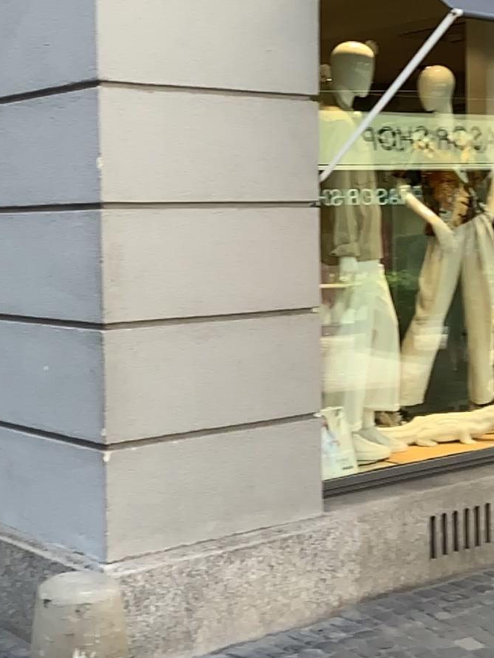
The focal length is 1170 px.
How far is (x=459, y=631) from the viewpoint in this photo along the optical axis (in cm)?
441

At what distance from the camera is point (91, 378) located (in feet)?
12.9

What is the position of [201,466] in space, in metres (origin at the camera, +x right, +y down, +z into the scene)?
(-0.16, 0.49, 4.20)

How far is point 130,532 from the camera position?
403 centimetres

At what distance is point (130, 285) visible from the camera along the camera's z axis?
395cm

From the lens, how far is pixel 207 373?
13.7ft

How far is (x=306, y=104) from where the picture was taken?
439 cm

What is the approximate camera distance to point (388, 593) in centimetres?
479

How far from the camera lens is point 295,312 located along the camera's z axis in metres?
4.42

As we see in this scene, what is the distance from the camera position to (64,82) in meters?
3.89
